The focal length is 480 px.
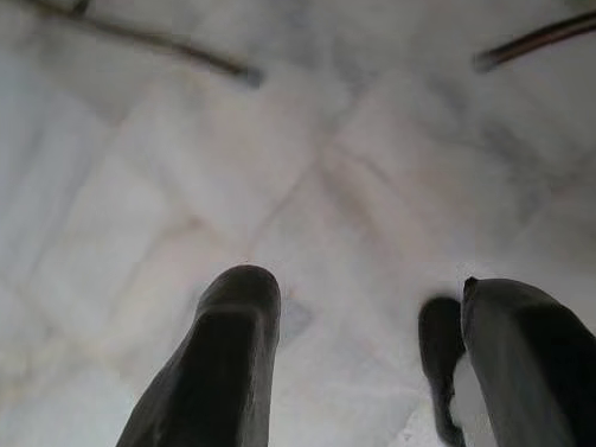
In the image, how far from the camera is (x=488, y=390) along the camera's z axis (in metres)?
0.09

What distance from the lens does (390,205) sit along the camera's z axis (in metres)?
0.67

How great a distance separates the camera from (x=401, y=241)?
66.3cm

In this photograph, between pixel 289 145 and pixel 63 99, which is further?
pixel 63 99

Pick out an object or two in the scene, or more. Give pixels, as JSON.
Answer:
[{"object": "pale tiled floor", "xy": [180, 149]}]

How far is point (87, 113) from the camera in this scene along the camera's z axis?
2.799 feet

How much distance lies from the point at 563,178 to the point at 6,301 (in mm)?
852

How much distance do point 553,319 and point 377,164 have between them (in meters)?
0.63

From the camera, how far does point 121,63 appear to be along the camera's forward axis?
2.807 ft

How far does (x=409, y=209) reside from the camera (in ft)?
2.19

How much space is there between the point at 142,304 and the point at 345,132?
38.8 cm

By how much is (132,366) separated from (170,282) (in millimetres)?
135

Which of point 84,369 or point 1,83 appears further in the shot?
point 1,83

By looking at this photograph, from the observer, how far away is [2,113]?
892mm

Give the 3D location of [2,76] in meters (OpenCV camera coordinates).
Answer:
(-0.520, -0.259, 0.903)

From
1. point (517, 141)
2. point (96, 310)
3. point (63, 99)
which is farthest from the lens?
point (63, 99)

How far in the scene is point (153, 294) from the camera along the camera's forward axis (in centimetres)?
72.6

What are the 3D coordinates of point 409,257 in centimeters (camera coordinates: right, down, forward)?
(15.3, 4.7, 65.8)
